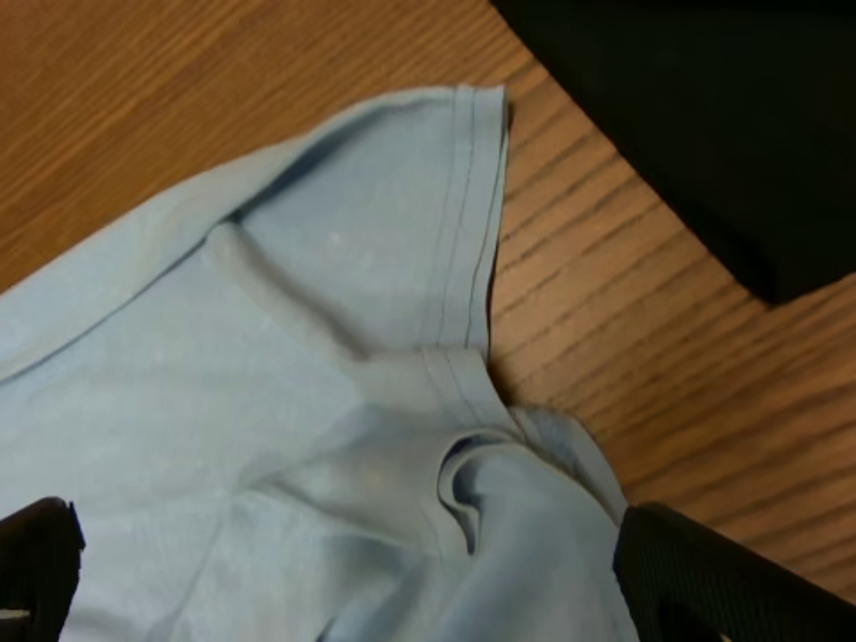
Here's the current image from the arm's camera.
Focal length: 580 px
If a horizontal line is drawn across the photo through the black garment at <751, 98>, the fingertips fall below it.
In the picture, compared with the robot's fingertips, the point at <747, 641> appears lower.
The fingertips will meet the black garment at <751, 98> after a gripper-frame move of 11.4 centimeters right, 6.0 centimeters up and 10.3 centimeters forward.
